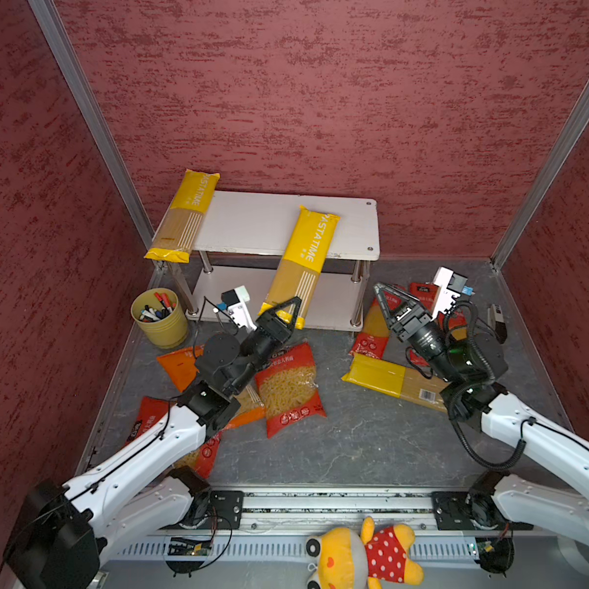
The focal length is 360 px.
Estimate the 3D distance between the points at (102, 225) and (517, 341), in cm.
120.6
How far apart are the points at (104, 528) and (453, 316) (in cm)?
57.8
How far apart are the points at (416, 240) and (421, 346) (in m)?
0.689
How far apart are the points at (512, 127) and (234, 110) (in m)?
0.707
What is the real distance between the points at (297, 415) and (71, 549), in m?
0.497
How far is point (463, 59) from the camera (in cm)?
78.8
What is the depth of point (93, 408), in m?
0.914
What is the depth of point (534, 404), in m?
0.920
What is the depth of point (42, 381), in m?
0.740
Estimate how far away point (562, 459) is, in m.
0.468
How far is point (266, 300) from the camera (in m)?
0.680
